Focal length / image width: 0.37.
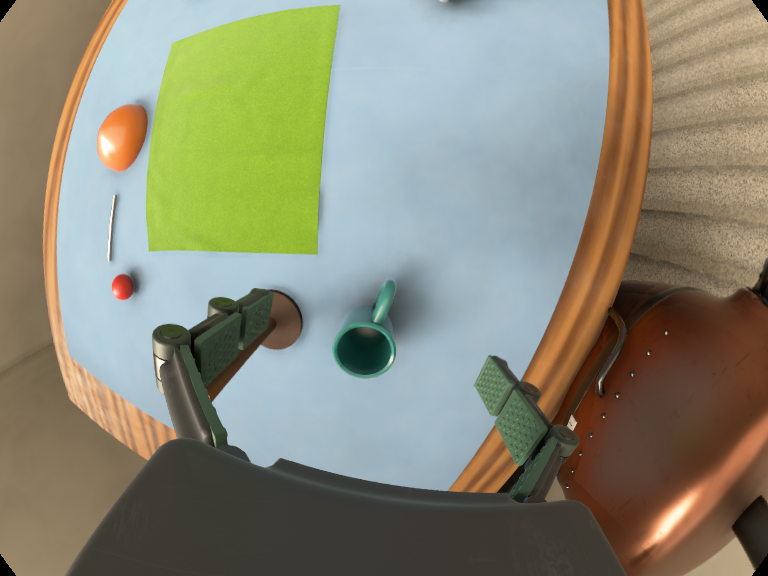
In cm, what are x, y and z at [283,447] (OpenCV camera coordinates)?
(-14.6, 23.1, 34.5)

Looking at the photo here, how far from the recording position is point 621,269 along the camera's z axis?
0.294m

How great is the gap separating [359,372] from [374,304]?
0.067 m

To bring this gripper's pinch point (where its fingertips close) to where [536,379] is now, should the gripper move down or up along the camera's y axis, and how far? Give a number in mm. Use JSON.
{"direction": "down", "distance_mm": 91}

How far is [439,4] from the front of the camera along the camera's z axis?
202 mm

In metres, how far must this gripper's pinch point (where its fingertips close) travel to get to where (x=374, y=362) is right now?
0.105

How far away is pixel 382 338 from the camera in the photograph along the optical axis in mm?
294

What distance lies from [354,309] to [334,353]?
0.055 m

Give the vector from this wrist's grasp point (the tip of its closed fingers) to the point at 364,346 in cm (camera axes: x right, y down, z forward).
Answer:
(-1.8, 2.9, 12.9)

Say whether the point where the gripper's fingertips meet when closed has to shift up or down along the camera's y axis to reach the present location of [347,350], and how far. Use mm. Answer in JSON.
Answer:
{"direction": "down", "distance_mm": 28}

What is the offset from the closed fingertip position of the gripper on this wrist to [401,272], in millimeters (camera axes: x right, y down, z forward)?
(20, -49, 115)

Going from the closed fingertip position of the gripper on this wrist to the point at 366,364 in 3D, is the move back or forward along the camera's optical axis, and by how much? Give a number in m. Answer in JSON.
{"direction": "forward", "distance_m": 0.097}

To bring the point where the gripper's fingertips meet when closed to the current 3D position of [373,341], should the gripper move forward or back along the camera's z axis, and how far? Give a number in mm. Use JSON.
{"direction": "forward", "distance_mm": 128}

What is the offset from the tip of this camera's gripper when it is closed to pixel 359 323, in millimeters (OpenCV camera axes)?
(-18, -4, 66)

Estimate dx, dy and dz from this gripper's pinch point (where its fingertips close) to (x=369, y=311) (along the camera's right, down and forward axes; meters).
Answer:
(-0.011, -0.012, 0.097)

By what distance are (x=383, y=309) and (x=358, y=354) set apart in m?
0.071

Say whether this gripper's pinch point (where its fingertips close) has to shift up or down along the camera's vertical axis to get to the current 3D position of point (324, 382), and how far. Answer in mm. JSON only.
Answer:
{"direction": "down", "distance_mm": 78}

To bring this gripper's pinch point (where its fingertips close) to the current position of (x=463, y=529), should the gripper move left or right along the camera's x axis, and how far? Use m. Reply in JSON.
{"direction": "right", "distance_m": 0.016}

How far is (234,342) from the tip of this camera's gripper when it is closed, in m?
0.084

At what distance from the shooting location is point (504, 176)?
0.844 feet
